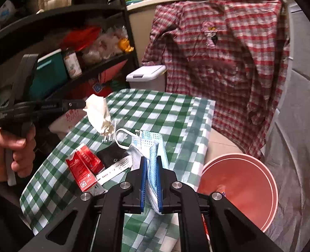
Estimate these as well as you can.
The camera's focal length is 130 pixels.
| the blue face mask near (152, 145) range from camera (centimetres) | 13.8 |
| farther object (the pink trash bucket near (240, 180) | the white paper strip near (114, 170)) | pink trash bucket |
